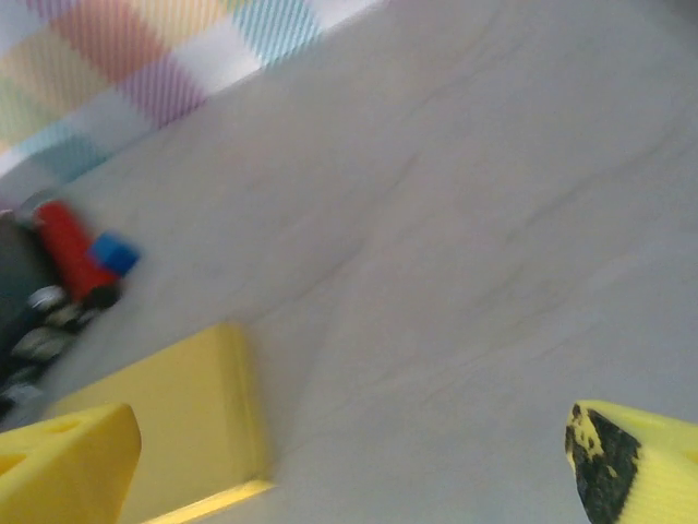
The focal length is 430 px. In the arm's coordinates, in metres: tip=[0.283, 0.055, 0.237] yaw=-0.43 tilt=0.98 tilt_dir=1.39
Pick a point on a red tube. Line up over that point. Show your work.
Red tube: pixel (93, 286)
Where the gripper would land: (471, 464)
Offset right in the picture ≈ -0.359 m
Offset up in the picture ≈ 0.175 m
Picture right, in the arm's axes = (cos(yaw), sin(yaw)) = (cos(-0.43), sin(-0.43)) = (0.909, -0.417)
Picture up, in the arm's axes = (-sin(yaw), cos(yaw)) = (0.417, 0.909)
Move = offset right · picture right + offset up · picture up = -0.359 · (0.909, -0.417) + 0.175 · (0.417, 0.909) = (-0.253, 0.309) m
New position = tip + move = (0.283, 0.055) + (-0.253, 0.309) = (0.030, 0.364) m
Length of the move = √((-0.253)² + 0.309²) = 0.399 m
Already lined up (within 0.02 m)? 0.399 ≥ 0.02, so no
